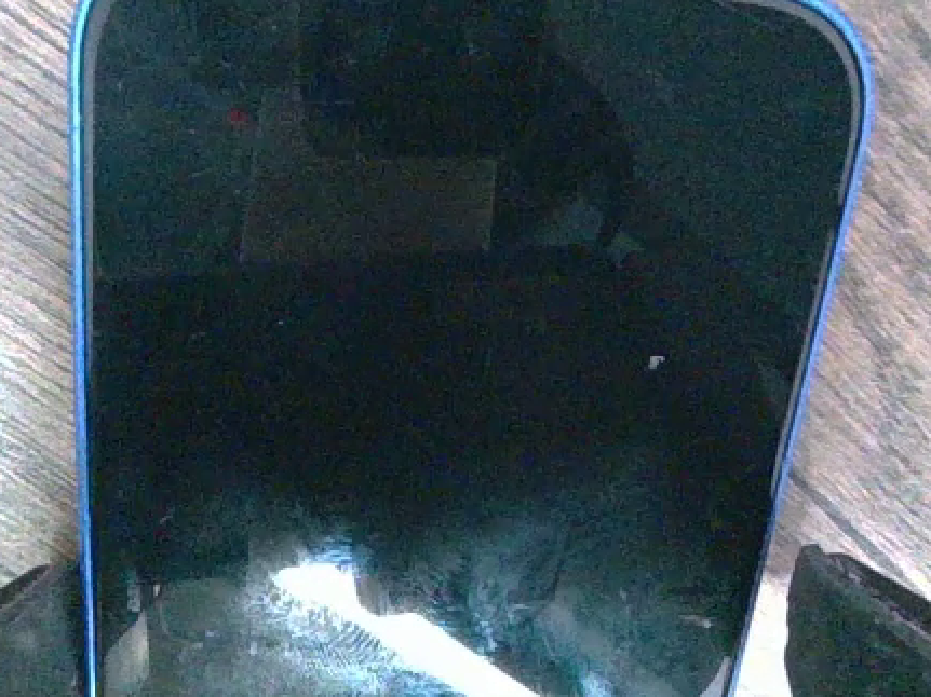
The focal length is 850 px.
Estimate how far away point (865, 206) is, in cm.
8.7
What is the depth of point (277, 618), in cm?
8.6
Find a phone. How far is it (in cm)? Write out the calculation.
Pixel: (461, 229)
Edges: (78, 365), (808, 365)
Size in the image = 808 − 78 = 730 px
True size ≈ 7.0 cm
Depth = focal length × true size ÷ size in the image = 850 × 7.0 ÷ 730 = 8.2 cm
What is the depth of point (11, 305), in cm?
8.5
